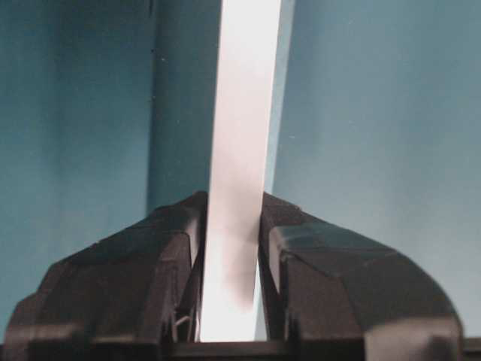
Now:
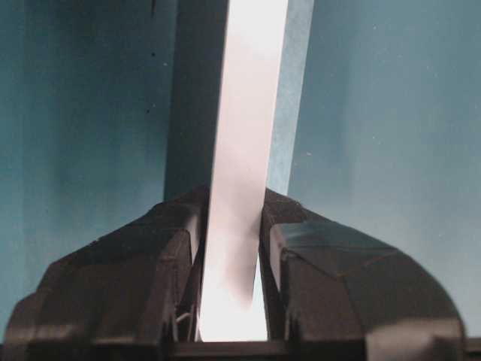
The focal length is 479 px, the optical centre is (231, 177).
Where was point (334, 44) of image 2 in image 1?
[306, 73]
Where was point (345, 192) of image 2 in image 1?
[321, 196]
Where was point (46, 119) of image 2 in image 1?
[69, 140]
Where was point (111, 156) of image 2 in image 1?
[124, 171]
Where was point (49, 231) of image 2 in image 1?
[71, 236]
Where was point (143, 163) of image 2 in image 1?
[151, 176]
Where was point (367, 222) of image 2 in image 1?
[342, 222]
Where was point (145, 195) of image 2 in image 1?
[152, 203]
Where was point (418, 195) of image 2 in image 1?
[384, 197]
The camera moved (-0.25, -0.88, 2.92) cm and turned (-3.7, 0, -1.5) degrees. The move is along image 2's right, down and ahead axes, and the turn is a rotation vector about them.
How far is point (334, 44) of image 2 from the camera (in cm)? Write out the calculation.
Same point in image 1: (306, 73)
Lens distortion: small
Corrected for the turn = (306, 73) rotated by (3.7, 0, 1.5) degrees = (310, 42)
Parallax in x = 310 - 334 = -24 px
Pixels from centre = 310 - 231 = 79 px
Depth = (focal length × move right - pixels from centre × move ahead) / parallax = (479 × (-0.25) - 79 × 2.92) / (-24) = (-119.75 - 230.68) / (-24) = -350.43 / (-24) = 14.6 cm
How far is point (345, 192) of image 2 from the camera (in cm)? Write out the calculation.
Same point in image 1: (321, 196)
Lens distortion: small
Corrected for the turn = (321, 196) rotated by (3.7, 0, 1.5) degrees = (321, 167)
Parallax in y = 167 - 192 = -25 px
Pixels from centre = 167 - 177 = -10 px
Depth = (focal length × move down - pixels from centre × move ahead) / parallax = (479 × (-0.88) - (-10) × 2.92) / (-25) = (-421.52 - (-29.2)) / (-25) = -392.32 / (-25) = 15.7 cm
